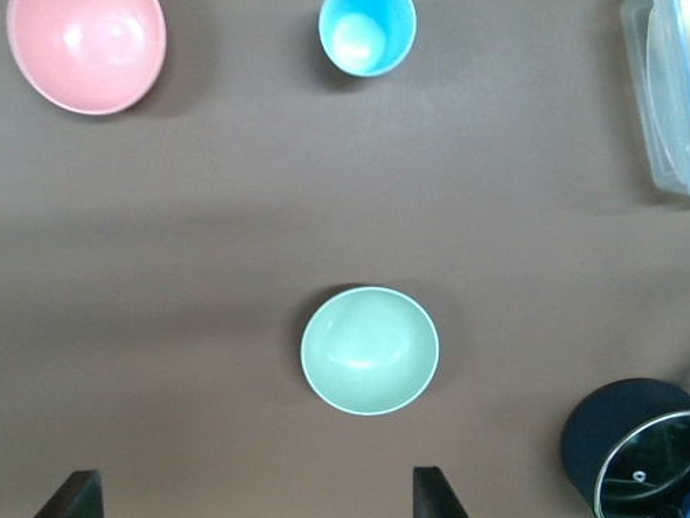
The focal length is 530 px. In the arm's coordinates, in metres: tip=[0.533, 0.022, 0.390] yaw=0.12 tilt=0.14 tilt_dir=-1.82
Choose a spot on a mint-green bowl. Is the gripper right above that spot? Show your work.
Mint-green bowl: pixel (370, 342)
Spot straight below the gripper: (299, 247)
Gap right in the image ≈ 0.075 m
Gap up in the image ≈ -0.102 m
Image right, in the arm's axes = (cos(yaw), sin(yaw)) = (cos(0.12), sin(0.12)) = (0.993, 0.120)
Image up, in the arm's axes = (-sin(yaw), cos(yaw)) = (-0.120, 0.993)
Move = gap right · image right + gap up · image up = 0.075 · (0.993, 0.120) + (-0.102) · (-0.120, 0.993) = (0.087, -0.092) m
Target = tip + move = (0.533, 0.022) + (0.087, -0.092) = (0.620, -0.070) m
Length of the move = √(0.087² + (-0.092)²) = 0.127 m
Lined up (within 0.02 m)? 0.127 ≥ 0.02, so no
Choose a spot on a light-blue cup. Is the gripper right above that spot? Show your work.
Light-blue cup: pixel (368, 12)
Spot straight below the gripper: (299, 247)
Gap right in the image ≈ 0.064 m
Gap up in the image ≈ 0.220 m
Image right, in the arm's axes = (cos(yaw), sin(yaw)) = (cos(0.12), sin(0.12)) = (0.993, 0.120)
Image up, in the arm's axes = (-sin(yaw), cos(yaw)) = (-0.120, 0.993)
Move = gap right · image right + gap up · image up = 0.064 · (0.993, 0.120) + 0.220 · (-0.120, 0.993) = (0.037, 0.226) m
Target = tip + move = (0.533, 0.022) + (0.037, 0.226) = (0.570, 0.248) m
Length of the move = √(0.037² + 0.226²) = 0.229 m
Lined up (within 0.02 m)? 0.229 ≥ 0.02, so no
